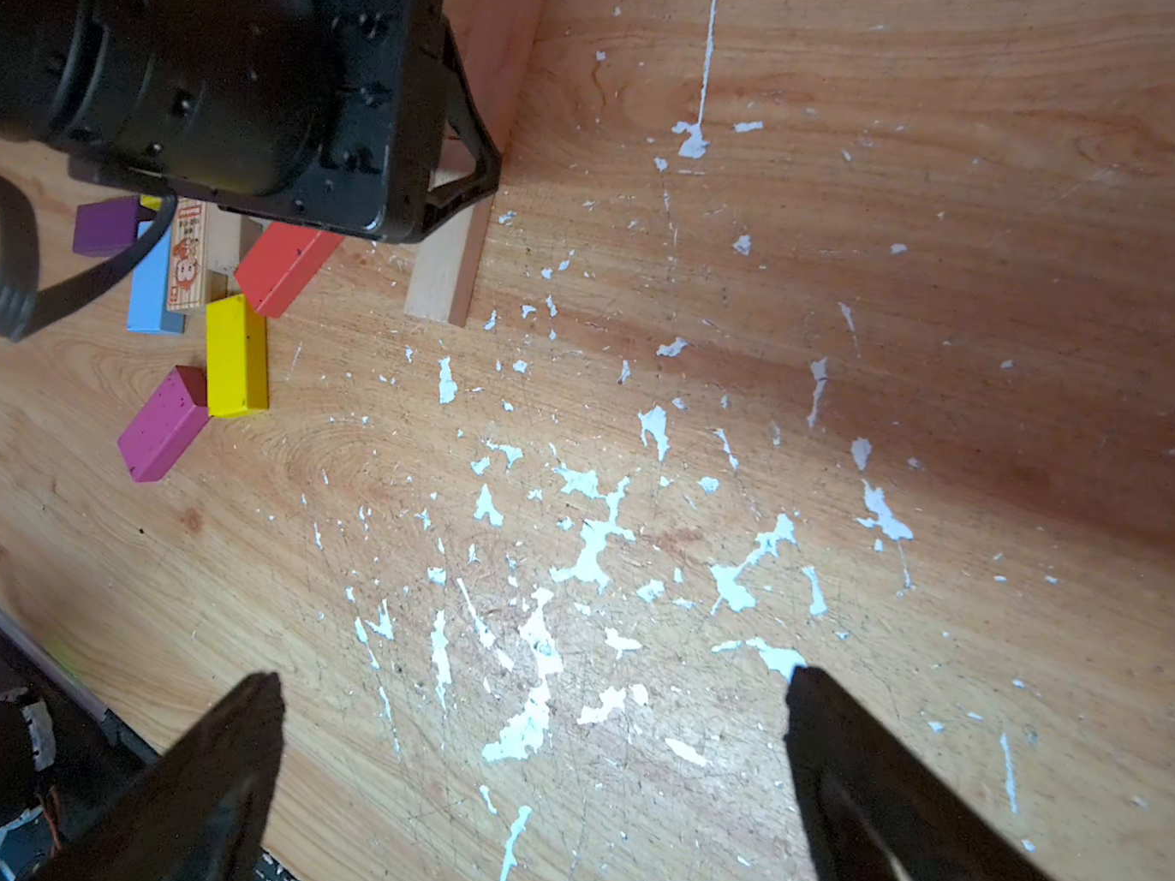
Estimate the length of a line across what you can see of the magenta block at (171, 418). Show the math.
Real size ≈ 6.5 cm
Endpoints: (130, 471), (205, 377)
Apparent size = sqrt((205 - 130)^2 + (471 - 377)^2) = 120 px
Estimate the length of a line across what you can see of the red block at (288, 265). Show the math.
Real size ≈ 3.3 cm
Endpoints: (258, 240), (308, 282)
Apparent size = sqrt((308 - 258)^2 + (282 - 240)^2) = 65 px
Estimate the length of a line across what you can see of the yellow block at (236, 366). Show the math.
Real size ≈ 6.0 cm
Endpoints: (235, 294), (238, 415)
Apparent size = sqrt((238 - 235)^2 + (415 - 294)^2) = 121 px
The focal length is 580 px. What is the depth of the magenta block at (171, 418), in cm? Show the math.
Depth = focal length * real size / apparent size = 580 * 6.5 / 120 = 31.4 cm
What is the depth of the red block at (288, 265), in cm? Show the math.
Depth = focal length * real size / apparent size = 580 * 3.3 / 65 = 29.4 cm
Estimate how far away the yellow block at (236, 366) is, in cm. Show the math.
Depth = focal length * real size / apparent size = 580 * 6.0 / 121 = 28.8 cm
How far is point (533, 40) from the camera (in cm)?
26.3
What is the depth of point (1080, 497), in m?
0.17
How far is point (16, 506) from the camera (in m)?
0.39
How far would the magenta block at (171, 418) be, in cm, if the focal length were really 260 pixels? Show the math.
Depth = focal length * real size / apparent size = 260 * 6.5 / 120 = 14.1 cm
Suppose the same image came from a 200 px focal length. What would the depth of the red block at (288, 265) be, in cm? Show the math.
Depth = focal length * real size / apparent size = 200 * 3.3 / 65 = 10.2 cm
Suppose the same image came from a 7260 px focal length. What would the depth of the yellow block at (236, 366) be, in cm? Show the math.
Depth = focal length * real size / apparent size = 7260 * 6.0 / 121 = 360.0 cm
